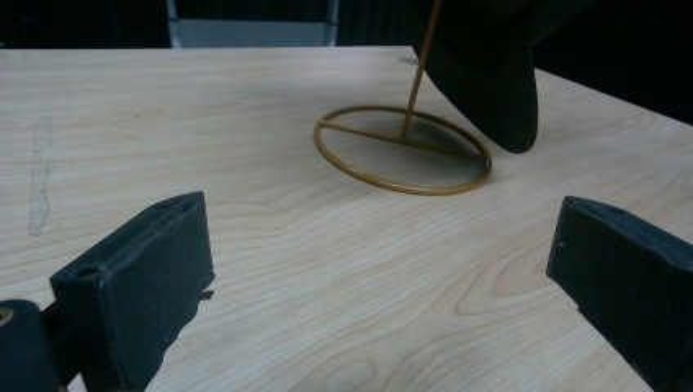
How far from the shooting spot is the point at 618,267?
0.07m

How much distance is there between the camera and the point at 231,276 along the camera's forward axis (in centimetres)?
17.9

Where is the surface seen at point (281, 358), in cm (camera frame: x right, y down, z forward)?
(-2.7, 6.8, 14.8)

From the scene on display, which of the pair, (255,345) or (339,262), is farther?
(339,262)

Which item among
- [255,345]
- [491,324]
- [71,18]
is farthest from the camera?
[71,18]

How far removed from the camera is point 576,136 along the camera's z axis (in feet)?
1.31

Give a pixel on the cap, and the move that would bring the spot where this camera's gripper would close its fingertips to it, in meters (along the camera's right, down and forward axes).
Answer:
(491,74), offset (0.085, -0.087, 0.117)

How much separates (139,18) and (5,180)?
4.968 feet

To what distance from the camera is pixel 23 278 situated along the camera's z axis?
0.16 meters

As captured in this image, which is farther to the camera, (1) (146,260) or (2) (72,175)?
(2) (72,175)

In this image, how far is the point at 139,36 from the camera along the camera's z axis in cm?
144.4

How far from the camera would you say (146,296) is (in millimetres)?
65

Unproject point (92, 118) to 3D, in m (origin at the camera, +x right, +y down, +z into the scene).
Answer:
(-0.211, -0.065, 0.291)

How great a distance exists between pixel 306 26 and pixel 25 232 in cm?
182.1

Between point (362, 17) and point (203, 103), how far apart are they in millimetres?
2289

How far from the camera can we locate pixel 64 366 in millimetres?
55

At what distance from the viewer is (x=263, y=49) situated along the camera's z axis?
1.708 ft

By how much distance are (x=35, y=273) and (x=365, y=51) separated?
0.54 meters
